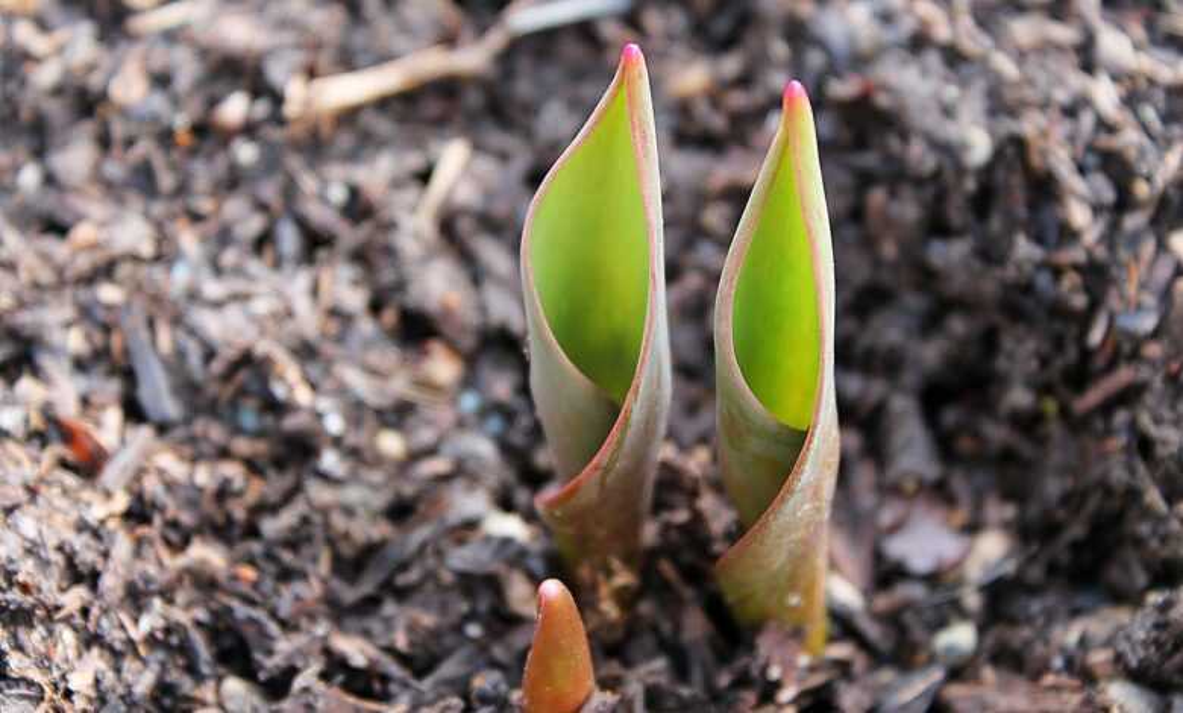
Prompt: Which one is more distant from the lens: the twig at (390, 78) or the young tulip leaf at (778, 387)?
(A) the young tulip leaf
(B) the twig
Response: (B)

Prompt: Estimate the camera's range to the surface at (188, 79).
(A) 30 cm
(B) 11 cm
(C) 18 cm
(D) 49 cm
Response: (A)

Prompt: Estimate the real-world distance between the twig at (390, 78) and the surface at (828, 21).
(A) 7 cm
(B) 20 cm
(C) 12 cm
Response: (A)

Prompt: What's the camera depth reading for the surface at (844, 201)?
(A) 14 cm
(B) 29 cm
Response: (B)

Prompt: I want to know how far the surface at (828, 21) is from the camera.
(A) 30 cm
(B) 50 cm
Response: (A)

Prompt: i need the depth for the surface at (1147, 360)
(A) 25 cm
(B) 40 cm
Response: (A)

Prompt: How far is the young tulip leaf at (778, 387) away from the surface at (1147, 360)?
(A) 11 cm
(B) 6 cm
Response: (B)

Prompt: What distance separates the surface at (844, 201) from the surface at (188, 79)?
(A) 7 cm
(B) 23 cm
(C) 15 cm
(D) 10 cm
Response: (D)

